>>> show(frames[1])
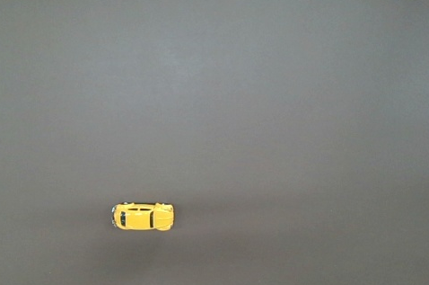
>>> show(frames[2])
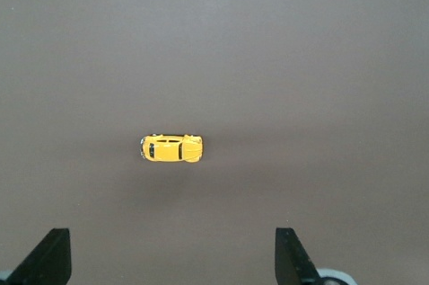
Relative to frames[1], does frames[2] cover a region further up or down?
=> down
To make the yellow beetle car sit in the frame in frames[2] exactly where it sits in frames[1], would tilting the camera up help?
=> yes
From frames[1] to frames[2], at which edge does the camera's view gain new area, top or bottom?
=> bottom
